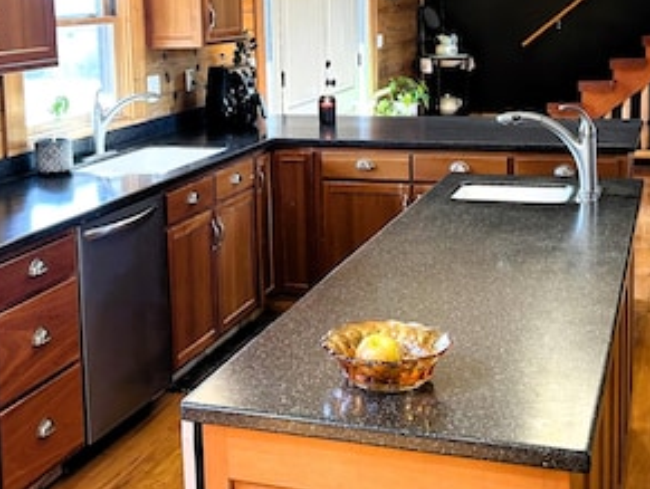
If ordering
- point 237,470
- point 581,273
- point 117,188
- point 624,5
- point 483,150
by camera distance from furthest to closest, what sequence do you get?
point 624,5, point 483,150, point 117,188, point 581,273, point 237,470

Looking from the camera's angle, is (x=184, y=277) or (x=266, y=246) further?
(x=266, y=246)

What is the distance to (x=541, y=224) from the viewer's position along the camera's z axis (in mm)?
3124

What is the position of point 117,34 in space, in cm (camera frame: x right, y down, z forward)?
(-92, -93, 456)

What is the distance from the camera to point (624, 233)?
3.03 meters

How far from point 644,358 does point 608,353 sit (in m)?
2.56

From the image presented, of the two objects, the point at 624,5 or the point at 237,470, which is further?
the point at 624,5

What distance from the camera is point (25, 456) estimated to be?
3116 millimetres

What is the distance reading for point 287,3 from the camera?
6.52 m

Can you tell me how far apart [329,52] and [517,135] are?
275 centimetres

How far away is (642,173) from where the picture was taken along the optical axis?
8609 mm

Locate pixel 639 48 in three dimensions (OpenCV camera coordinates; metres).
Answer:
(2.73, -1.71, 9.30)

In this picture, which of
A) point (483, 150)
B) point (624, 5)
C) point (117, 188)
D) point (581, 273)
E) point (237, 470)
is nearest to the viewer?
point (237, 470)

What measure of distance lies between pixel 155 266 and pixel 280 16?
303 centimetres

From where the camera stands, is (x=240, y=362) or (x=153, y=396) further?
(x=153, y=396)

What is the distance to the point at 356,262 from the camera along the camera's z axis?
2.73 m

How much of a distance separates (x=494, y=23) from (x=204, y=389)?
8.22 meters

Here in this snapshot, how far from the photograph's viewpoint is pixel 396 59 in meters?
8.90

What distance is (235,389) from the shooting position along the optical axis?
190cm

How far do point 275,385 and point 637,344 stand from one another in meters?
3.09

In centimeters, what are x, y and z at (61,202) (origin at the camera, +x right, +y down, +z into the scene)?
(-87, -14, 346)

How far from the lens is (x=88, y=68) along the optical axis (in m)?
4.44

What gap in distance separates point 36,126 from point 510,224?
6.37ft
